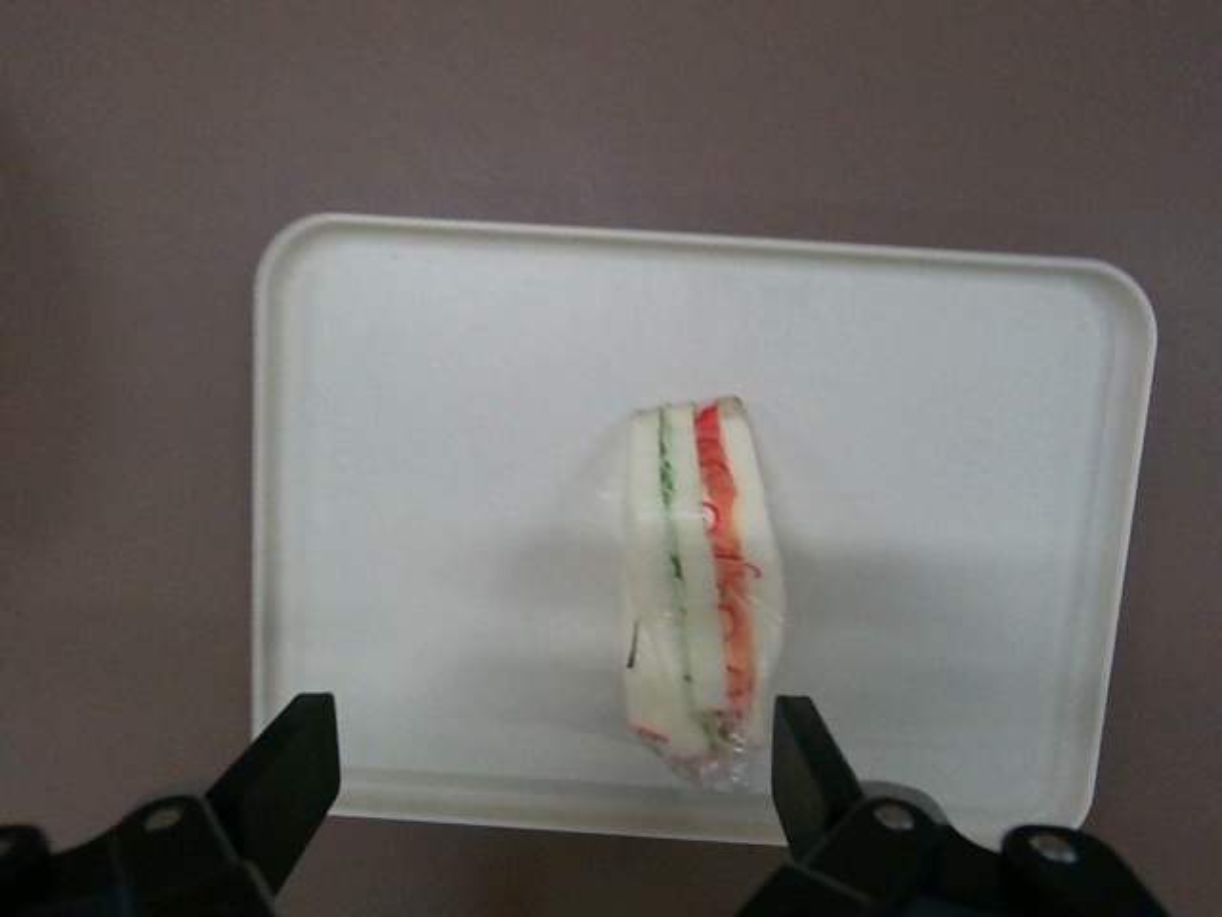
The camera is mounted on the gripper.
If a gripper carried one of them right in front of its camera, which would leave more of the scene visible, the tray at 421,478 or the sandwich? the sandwich
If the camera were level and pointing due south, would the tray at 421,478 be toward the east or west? east
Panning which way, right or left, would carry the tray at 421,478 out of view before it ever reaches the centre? right
